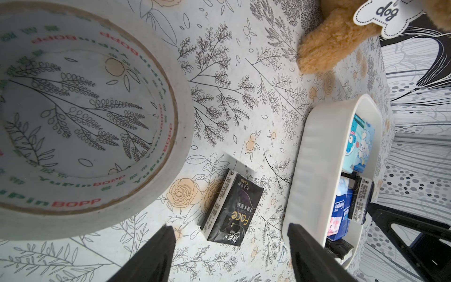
[request] Does the storage box located at x=316, y=171 lie on the left-hand or right-hand side of the gripper?
[reply] right
[request] Let me know the depth of the storage box located at x=316, y=171. In metres, please.
[reply] 0.212 meters
